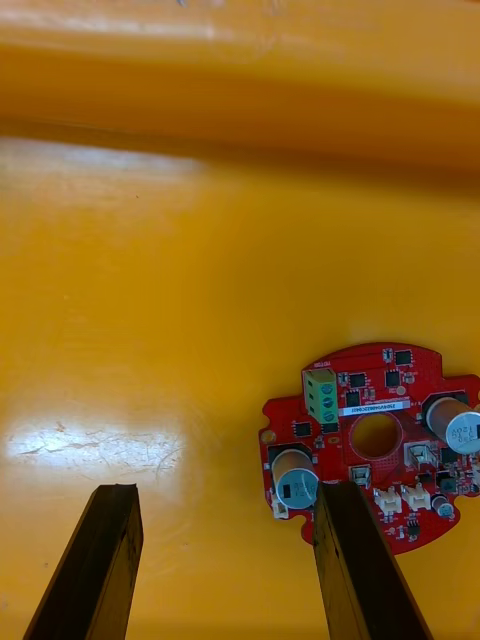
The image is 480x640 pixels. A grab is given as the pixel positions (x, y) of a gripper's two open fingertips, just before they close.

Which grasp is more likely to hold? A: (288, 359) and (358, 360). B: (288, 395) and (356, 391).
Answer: B

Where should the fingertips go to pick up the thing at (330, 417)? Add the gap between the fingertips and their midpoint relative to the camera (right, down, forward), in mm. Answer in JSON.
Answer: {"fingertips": [[281, 394], [363, 393]], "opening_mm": 31, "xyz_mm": [34, 31, 146]}

